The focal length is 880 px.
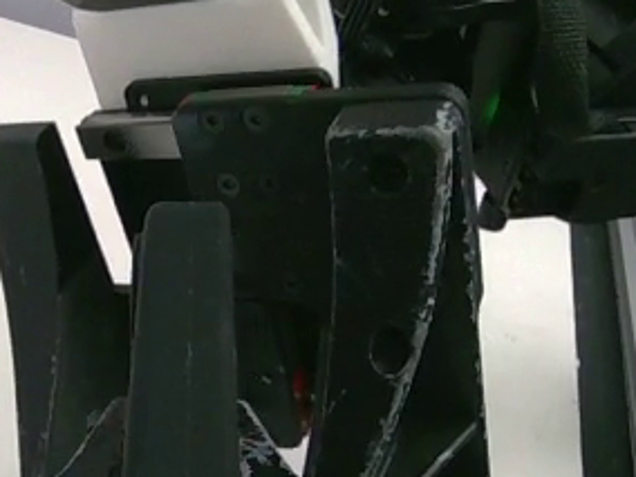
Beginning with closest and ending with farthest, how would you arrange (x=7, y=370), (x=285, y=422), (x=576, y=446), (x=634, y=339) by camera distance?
1. (x=285, y=422)
2. (x=7, y=370)
3. (x=576, y=446)
4. (x=634, y=339)

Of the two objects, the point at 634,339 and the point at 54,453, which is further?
the point at 634,339

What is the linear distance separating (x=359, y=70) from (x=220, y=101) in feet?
0.226

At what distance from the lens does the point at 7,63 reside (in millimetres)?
673

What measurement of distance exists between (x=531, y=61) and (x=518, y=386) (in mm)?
307

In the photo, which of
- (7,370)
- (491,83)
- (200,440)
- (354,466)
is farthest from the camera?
(7,370)

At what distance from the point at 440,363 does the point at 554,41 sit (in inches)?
4.17

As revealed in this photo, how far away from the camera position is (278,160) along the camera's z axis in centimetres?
18.9

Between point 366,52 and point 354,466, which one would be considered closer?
point 354,466

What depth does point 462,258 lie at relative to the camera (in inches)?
7.10

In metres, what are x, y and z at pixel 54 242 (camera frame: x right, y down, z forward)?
(-0.059, 0.001, 0.192)

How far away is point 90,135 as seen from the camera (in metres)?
0.206

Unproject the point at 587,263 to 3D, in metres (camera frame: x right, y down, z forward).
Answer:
(0.190, 0.019, 0.660)

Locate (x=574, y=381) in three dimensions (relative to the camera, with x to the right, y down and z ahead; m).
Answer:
(0.151, 0.087, 0.545)

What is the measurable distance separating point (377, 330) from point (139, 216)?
0.270 feet

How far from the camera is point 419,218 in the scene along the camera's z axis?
16.7cm

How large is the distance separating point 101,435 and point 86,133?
10.4 cm

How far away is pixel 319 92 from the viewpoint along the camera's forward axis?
0.598ft

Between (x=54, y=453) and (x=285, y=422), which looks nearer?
(x=54, y=453)

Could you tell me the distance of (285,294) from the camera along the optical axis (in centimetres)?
20.6

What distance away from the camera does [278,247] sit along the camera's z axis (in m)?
0.200

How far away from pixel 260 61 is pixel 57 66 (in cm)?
54.7

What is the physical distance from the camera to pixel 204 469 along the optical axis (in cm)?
9.5
